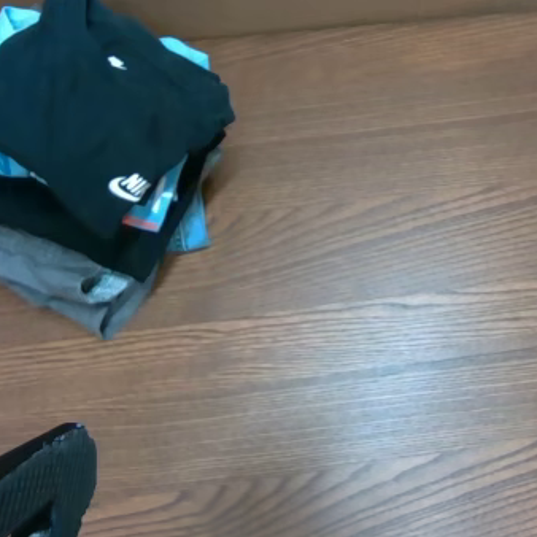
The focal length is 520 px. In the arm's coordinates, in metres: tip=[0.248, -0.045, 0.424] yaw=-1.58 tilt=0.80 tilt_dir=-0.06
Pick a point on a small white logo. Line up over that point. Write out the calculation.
Small white logo: at (127, 188)
Spot straight below the gripper: (317, 456)
Gap right in the image: about -0.158 m
Gap up in the image: about 0.201 m
Image right, in the arm's axes = (cos(yaw), sin(yaw)) = (cos(-1.58), sin(-1.58)) = (-0.009, -1.000)
Image up, in the arm's axes = (-sin(yaw), cos(yaw)) = (1.000, -0.009)
Move = gap right * image right + gap up * image up = -0.158 * (-0.009, -1.000) + 0.201 * (1.000, -0.009) = (0.202, 0.156) m
Target = tip + move = (0.248, -0.045) + (0.202, 0.156) = (0.450, 0.111) m
Distance to move = sqrt(0.202^2 + 0.156^2) = 0.255 m
Lined up to begin with (within 0.02 m)? 0.255 >= 0.02, so no
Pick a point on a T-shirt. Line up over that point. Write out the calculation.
T-shirt: at (96, 105)
Spot straight below the gripper: (317, 456)
Gap right in the image: about -0.182 m
Gap up in the image: about 0.259 m
Image right, in the arm's axes = (cos(yaw), sin(yaw)) = (cos(-1.58), sin(-1.58)) = (-0.009, -1.000)
Image up, in the arm's axes = (-sin(yaw), cos(yaw)) = (1.000, -0.009)
Move = gap right * image right + gap up * image up = -0.182 * (-0.009, -1.000) + 0.259 * (1.000, -0.009) = (0.261, 0.180) m
Target = tip + move = (0.248, -0.045) + (0.261, 0.180) = (0.509, 0.135) m
Distance to move = sqrt(0.261^2 + 0.180^2) = 0.317 m
Lined up to begin with (within 0.02 m)? 0.317 >= 0.02, so no
